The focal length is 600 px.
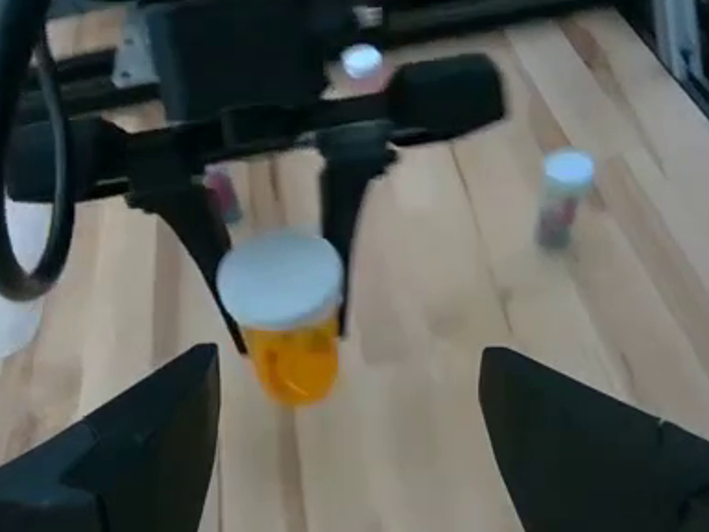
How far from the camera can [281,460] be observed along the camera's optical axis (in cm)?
32.1

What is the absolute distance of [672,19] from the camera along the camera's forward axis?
46.8 cm

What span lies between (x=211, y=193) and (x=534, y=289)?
8.78 inches

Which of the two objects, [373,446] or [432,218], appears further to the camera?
[432,218]

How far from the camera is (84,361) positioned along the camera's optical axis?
0.367 m

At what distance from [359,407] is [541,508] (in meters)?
0.253

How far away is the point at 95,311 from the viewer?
389 mm

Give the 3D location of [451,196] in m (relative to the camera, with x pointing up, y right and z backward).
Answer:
(0.048, 0.066, -0.422)

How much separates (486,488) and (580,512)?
24.3 centimetres

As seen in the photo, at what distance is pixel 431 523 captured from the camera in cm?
29.7

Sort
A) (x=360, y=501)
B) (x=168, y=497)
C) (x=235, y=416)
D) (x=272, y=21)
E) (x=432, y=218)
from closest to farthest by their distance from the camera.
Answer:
(x=168, y=497), (x=272, y=21), (x=360, y=501), (x=235, y=416), (x=432, y=218)

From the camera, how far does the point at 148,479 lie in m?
0.067

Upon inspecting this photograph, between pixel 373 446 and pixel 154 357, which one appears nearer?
pixel 373 446

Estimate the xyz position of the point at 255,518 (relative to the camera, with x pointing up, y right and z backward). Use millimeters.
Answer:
(-130, -51, -304)

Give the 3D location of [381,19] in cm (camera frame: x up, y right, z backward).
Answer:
(21.2, 2.2, -51.8)

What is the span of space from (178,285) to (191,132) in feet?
0.645

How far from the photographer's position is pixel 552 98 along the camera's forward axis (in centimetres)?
47.3

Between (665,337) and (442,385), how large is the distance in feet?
0.414

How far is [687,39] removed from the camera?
47.0 centimetres

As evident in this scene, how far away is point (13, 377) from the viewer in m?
0.364

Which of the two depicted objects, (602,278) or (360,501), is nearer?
(360,501)

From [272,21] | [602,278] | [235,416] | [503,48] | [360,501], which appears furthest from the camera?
[503,48]

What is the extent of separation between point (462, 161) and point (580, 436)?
37.9cm
